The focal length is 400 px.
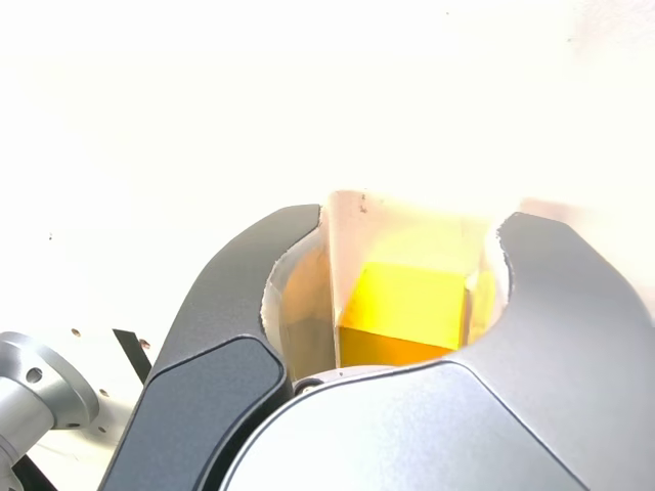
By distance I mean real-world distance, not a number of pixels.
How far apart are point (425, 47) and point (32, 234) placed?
9.61 inches

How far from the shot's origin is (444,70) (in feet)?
0.397

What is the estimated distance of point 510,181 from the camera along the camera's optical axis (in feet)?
0.430

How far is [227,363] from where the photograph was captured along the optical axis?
0.229ft

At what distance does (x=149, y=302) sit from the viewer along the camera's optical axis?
0.233 metres

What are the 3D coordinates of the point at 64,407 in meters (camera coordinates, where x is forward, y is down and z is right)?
(0.315, 0.129, -0.206)

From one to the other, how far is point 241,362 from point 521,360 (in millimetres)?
46

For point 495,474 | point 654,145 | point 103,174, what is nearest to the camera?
point 495,474

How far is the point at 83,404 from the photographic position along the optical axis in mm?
318

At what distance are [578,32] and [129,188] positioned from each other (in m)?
0.185

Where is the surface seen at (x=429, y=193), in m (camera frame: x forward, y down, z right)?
(0.143, -0.019, 0.037)

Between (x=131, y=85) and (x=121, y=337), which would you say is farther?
(x=121, y=337)

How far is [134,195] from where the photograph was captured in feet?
0.632

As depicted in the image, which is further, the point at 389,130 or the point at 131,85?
the point at 131,85

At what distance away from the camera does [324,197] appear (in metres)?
0.158

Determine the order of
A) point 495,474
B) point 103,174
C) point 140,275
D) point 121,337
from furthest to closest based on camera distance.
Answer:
point 121,337 > point 140,275 > point 103,174 > point 495,474

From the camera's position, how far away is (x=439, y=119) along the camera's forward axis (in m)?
0.129

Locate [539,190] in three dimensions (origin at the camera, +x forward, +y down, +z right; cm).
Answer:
(12.9, -1.8, 7.0)

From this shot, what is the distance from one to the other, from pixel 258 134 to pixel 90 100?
0.081 meters

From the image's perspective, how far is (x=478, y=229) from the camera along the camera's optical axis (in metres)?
0.143

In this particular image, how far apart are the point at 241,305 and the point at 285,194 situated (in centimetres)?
8.9

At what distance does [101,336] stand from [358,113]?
0.784 ft

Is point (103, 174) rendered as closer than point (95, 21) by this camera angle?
No
